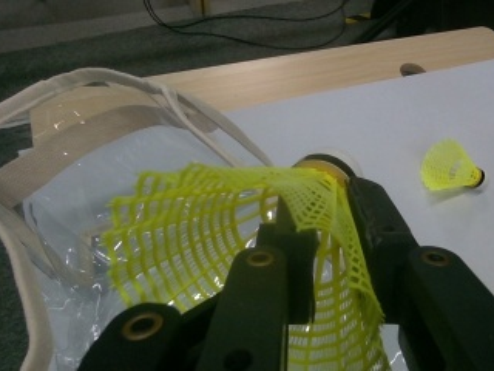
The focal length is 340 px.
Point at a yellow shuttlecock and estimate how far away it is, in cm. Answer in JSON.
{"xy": [450, 170], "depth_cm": 40.9}
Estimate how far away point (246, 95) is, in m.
0.47
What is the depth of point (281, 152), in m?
0.41
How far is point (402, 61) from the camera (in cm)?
57.0
